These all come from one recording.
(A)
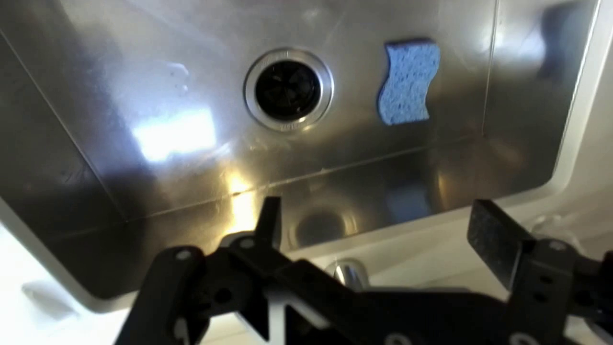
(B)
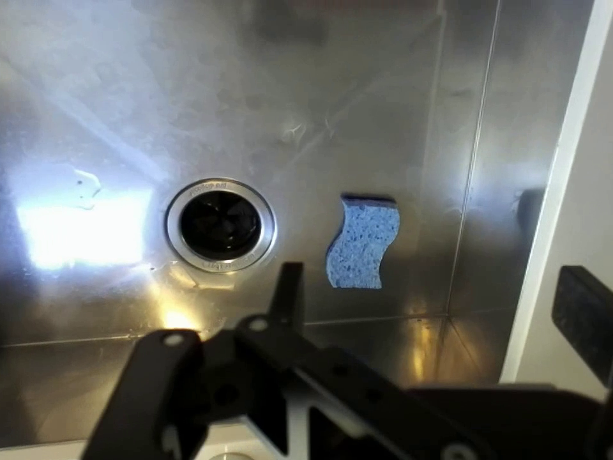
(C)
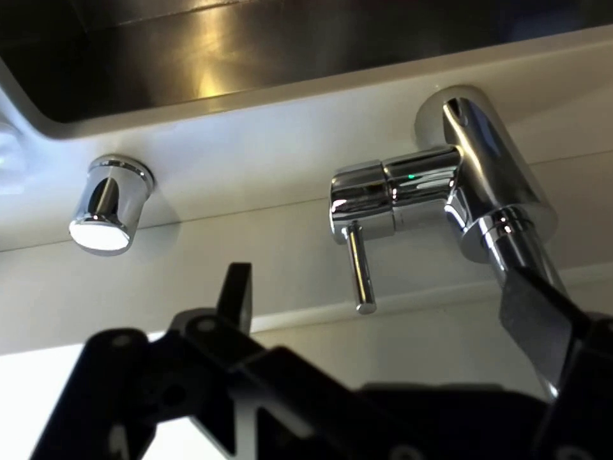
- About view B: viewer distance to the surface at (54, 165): 48.0 centimetres
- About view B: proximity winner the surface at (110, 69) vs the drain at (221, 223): the surface at (110, 69)
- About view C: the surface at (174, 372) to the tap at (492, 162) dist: 23.2 centimetres
